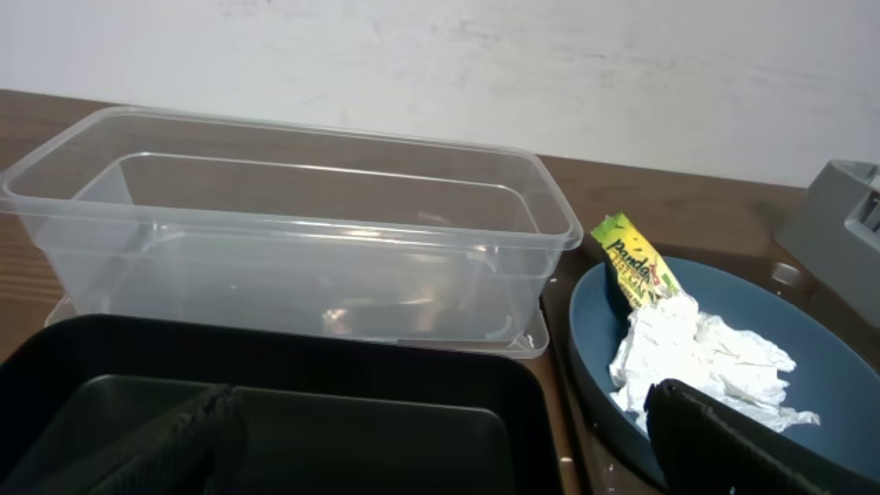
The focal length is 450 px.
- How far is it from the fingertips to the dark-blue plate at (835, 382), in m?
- 0.334 m
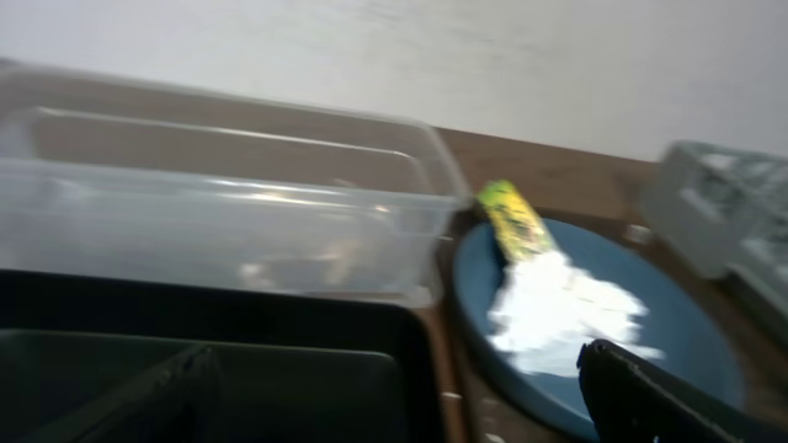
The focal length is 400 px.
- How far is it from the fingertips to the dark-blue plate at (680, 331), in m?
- 0.312 m
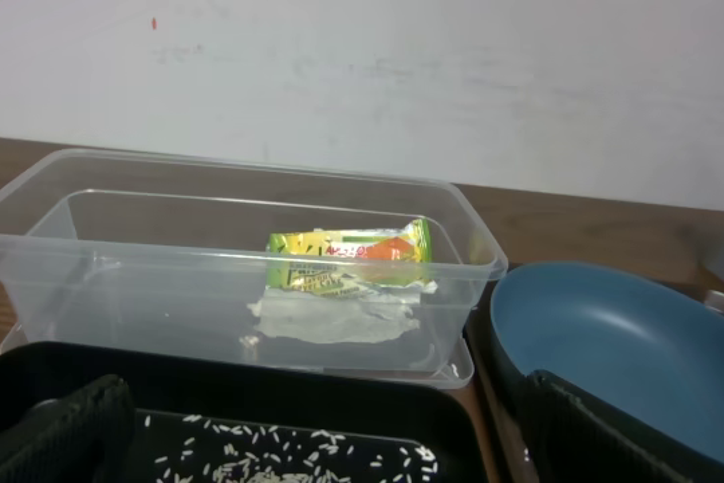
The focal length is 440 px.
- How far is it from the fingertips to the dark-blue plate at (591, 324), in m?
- 0.358 m
